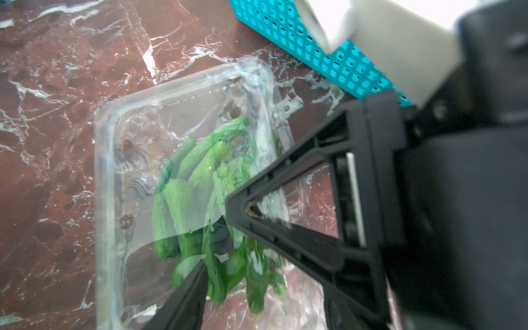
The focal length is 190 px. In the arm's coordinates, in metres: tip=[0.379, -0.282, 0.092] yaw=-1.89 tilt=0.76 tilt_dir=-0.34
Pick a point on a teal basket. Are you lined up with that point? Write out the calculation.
Teal basket: at (272, 17)
Where the gripper would land if lowered vertically: (262, 249)
Error right in the image ≈ 0.011 m
Error up in the image ≈ 0.206 m
Image right, in the arm's axes = (cos(yaw), sin(yaw)) = (cos(-1.89), sin(-1.89)) = (-0.314, -0.949)
Image up, in the arm's axes = (-sin(yaw), cos(yaw)) = (0.949, -0.314)
Move = error right × image right + error up × image up = 0.011 × (-0.314, -0.949) + 0.206 × (0.949, -0.314) = (0.192, -0.075) m
Goal = tip + move = (0.379, -0.282) + (0.192, -0.075) = (0.571, -0.357) m
Distance to move = √(0.192² + (-0.075)²) = 0.206 m
Lined up (within 0.02 m)? 0.206 ≥ 0.02, so no
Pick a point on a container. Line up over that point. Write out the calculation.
Container: at (145, 123)
Where the gripper would land if lowered vertically: (262, 249)
Error right in the image ≈ -0.126 m
Error up in the image ≈ 0.120 m
Image right, in the arm's axes = (cos(yaw), sin(yaw)) = (cos(-1.89), sin(-1.89)) = (-0.314, -0.949)
Image up, in the arm's axes = (-sin(yaw), cos(yaw)) = (0.949, -0.314)
Move = error right × image right + error up × image up = -0.126 × (-0.314, -0.949) + 0.120 × (0.949, -0.314) = (0.153, 0.082) m
Goal = tip + move = (0.379, -0.282) + (0.153, 0.082) = (0.532, -0.200) m
Distance to move = √(0.153² + 0.082²) = 0.174 m
Lined up already (within 0.02 m)? 0.174 ≥ 0.02, so no
